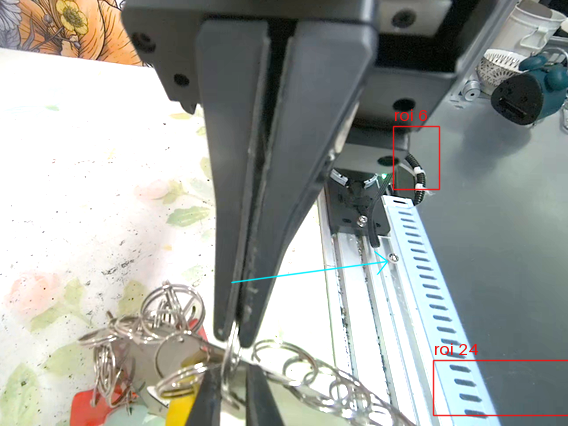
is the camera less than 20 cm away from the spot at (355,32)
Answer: Yep.
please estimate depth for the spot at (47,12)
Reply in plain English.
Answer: Roughly 53.9 cm from the viewpoint.
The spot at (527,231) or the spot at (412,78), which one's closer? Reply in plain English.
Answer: It's the spot at (412,78).
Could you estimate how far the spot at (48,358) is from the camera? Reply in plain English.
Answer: I'd estimate 21.4 cm.
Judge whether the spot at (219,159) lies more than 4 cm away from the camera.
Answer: Yep.
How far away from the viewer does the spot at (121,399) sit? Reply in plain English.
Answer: 20.8 cm, roughly.
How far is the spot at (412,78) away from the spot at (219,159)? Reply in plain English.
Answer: My estimate is 6.4 cm.
